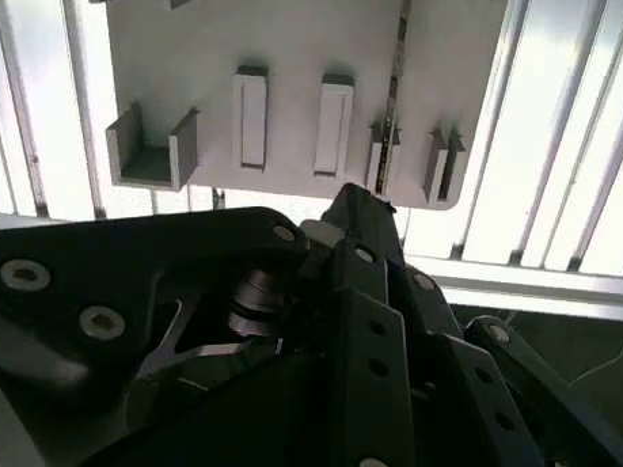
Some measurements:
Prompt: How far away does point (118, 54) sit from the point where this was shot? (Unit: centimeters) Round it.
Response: 30 cm.

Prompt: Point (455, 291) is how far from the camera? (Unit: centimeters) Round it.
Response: 37 cm.

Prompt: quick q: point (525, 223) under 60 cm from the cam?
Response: Yes.

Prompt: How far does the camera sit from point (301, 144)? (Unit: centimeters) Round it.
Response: 32 cm.

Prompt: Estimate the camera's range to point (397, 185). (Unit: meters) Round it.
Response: 0.33 m.

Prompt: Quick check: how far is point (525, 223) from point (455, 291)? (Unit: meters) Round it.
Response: 0.07 m.

